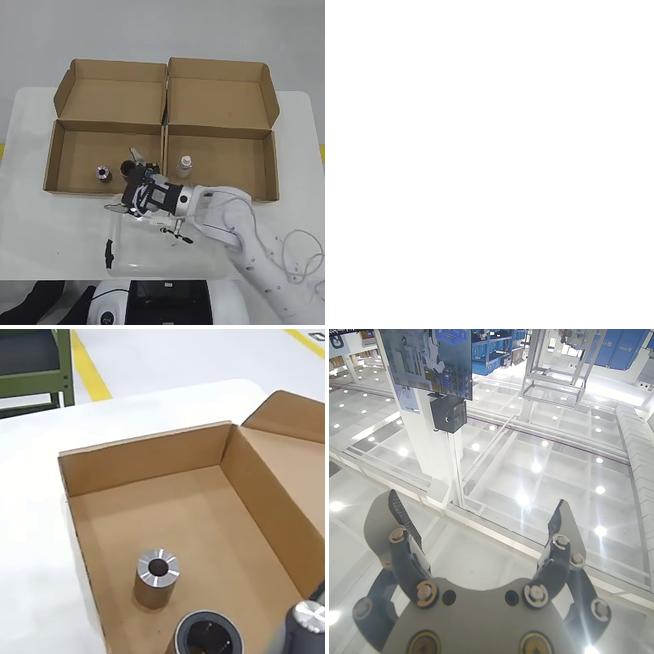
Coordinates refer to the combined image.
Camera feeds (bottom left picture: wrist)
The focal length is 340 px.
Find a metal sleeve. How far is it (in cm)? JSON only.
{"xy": [158, 579], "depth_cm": 29.3}
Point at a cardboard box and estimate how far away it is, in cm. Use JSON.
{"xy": [152, 460], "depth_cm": 40.5}
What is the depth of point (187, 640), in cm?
25.8
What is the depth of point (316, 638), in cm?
7.9
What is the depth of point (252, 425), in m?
0.402
